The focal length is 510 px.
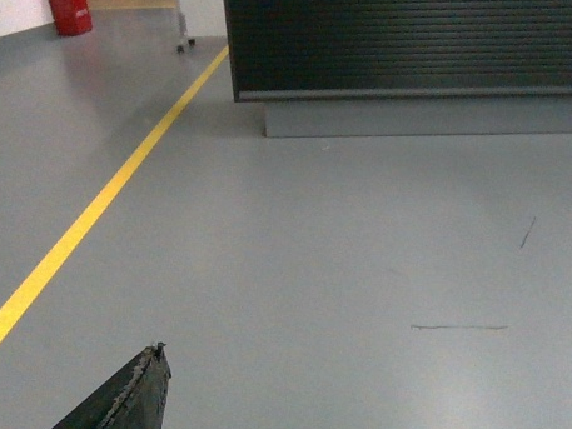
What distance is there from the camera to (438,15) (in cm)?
157.0

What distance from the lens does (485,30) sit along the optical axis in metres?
1.576

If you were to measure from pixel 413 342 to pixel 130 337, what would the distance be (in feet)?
1.727

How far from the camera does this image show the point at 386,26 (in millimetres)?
1596

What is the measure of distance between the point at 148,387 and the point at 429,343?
873 millimetres

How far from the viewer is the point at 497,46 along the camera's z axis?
5.225 ft

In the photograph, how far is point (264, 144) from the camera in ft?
5.960

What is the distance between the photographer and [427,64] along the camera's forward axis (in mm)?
1633

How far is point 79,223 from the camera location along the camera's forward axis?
4.432 feet

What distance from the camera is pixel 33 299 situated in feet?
3.517

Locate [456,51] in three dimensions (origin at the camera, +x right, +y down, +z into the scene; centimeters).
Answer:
(54.9, -52.6, 160.8)

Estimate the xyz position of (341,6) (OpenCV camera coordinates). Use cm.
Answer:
(17.3, -64.8, 158.6)

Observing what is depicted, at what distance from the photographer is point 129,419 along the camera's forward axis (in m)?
0.083

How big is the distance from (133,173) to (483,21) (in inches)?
47.42

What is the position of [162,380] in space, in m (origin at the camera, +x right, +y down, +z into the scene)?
(-0.024, 0.033, 0.100)
